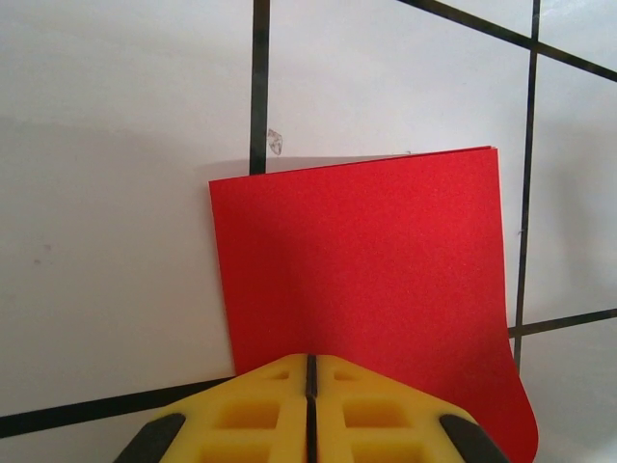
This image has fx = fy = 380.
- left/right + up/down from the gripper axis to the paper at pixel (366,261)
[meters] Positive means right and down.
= (0.014, -0.020)
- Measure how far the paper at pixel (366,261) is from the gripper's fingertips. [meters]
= 0.031
